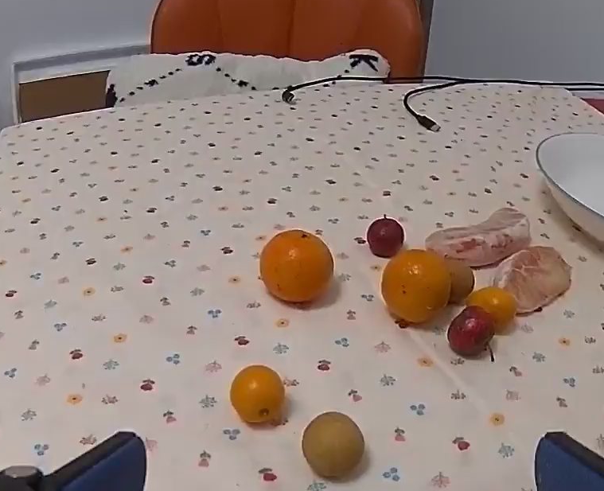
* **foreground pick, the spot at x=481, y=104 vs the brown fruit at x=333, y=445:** brown fruit at x=333, y=445
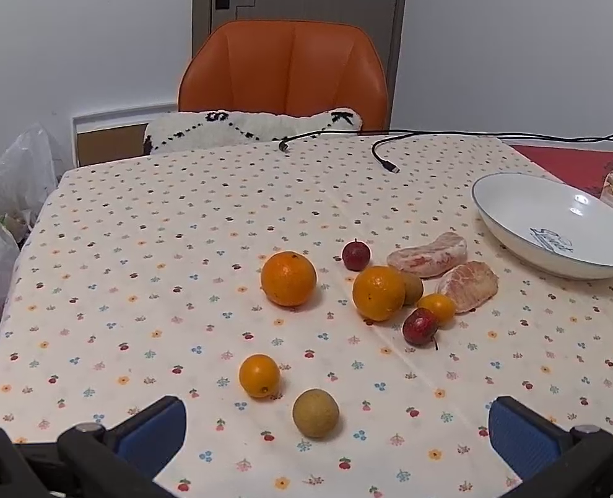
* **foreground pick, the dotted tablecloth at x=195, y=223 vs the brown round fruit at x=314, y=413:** brown round fruit
